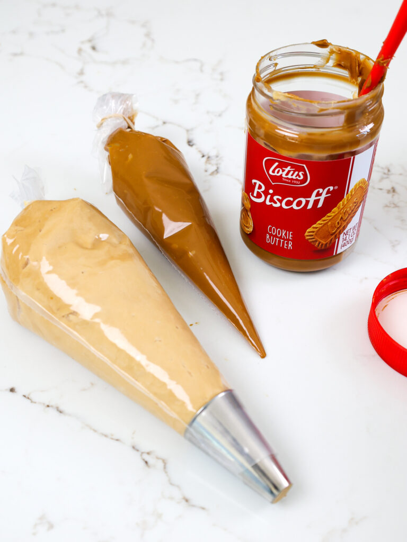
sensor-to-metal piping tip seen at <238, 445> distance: 45.6 centimetres
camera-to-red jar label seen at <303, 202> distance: 50.8 centimetres
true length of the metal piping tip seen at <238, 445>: 6.2 centimetres
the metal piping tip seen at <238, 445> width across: 2.7 centimetres
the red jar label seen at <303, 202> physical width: 7.0 centimetres
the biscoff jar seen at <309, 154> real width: 7.3 centimetres
